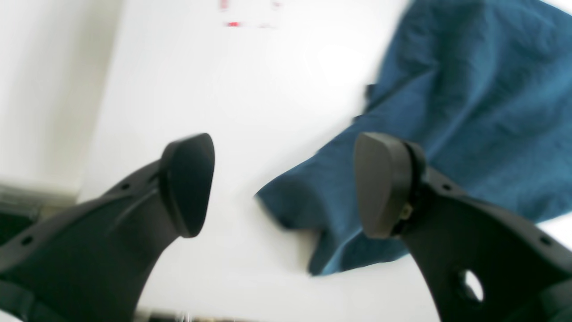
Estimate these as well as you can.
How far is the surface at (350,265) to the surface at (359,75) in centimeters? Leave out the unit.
22.6

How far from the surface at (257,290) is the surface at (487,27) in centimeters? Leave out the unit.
42.3

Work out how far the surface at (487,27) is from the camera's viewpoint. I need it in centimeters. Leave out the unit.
30.4

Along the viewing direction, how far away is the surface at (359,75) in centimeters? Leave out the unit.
30.7

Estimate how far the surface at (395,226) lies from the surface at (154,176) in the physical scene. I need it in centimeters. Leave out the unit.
8.3

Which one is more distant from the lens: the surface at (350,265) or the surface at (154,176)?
surface at (350,265)

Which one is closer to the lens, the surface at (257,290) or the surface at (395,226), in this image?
surface at (395,226)

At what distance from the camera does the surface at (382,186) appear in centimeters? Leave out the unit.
8.1

